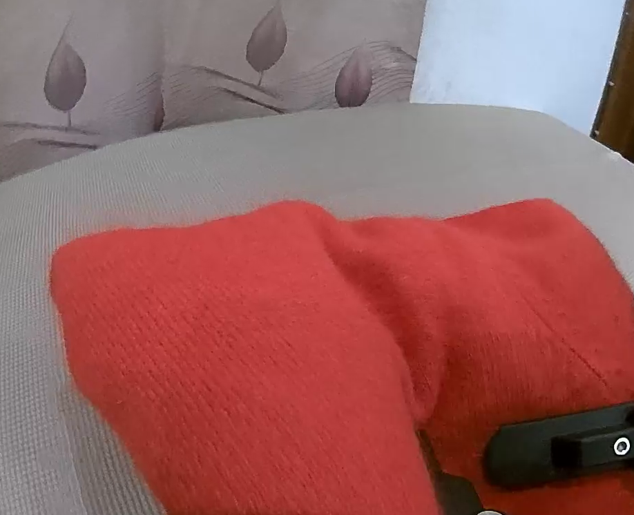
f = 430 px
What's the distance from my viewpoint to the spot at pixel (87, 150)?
45.2 cm
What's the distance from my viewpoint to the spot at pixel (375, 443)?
6.8 cm
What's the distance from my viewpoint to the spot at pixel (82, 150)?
44.9 cm
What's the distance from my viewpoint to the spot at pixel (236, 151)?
42.0 cm
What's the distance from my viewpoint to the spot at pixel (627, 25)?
65.0 cm
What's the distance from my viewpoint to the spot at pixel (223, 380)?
6.8 cm
